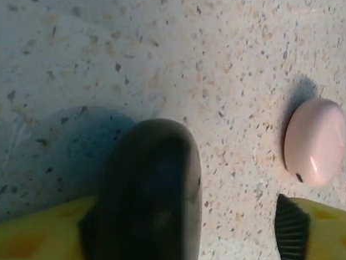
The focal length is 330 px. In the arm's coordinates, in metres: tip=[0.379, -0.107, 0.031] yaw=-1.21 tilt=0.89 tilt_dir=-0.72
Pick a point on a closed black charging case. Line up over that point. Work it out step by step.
Closed black charging case: at (149, 206)
Spot straight below the gripper: (193, 213)
Gap right in the image ≈ -0.021 m
Gap up in the image ≈ 0.011 m
Image right, in the arm's axes = (cos(yaw), sin(yaw)) = (cos(-1.21), sin(-1.21)) = (0.353, -0.936)
Image up, in the arm's axes = (-sin(yaw), cos(yaw)) = (0.936, 0.353)
Move = gap right × image right + gap up × image up = -0.021 × (0.353, -0.936) + 0.011 × (0.936, 0.353) = (0.003, 0.024) m
Goal = tip + move = (0.379, -0.107) + (0.003, 0.024) = (0.382, -0.083) m
Distance to move = √(0.003² + 0.024²) = 0.024 m
Lined up already (within 0.02 m)? 0.024 ≥ 0.02, so no
